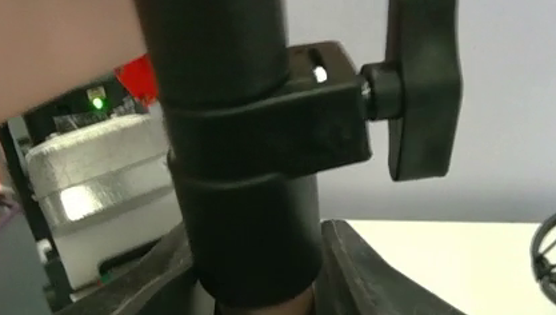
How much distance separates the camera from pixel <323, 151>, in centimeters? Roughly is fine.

9 centimeters.

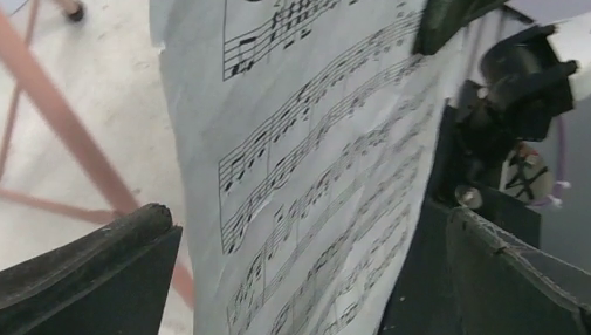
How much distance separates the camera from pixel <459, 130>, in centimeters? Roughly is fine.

55 centimeters.

